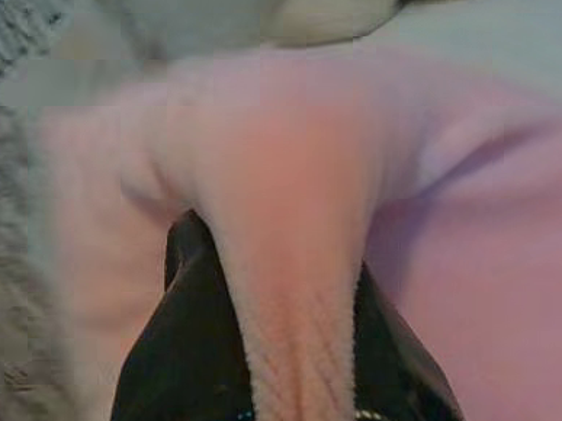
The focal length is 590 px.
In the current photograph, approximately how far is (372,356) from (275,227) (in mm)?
17

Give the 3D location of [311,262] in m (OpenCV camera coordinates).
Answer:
(0.003, 0.006, 0.067)

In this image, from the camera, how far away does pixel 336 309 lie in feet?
0.212

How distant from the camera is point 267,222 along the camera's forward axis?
0.069 meters

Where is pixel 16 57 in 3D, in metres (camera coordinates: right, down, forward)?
(-0.233, -0.134, 0.497)

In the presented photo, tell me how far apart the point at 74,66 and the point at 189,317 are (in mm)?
640

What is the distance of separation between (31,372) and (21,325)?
28mm

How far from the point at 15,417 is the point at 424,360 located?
0.893 feet

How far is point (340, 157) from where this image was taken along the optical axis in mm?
78

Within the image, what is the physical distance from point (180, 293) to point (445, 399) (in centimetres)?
3.0

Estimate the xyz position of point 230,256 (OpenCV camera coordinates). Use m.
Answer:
(-0.006, 0.005, 0.067)

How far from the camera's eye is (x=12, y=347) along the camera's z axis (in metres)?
0.304

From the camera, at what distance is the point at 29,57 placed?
52.5cm

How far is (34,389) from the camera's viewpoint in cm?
30.2

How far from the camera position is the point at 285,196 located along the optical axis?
0.071 meters

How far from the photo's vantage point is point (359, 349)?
0.209 ft

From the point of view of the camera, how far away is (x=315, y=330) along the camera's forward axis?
6.3 centimetres
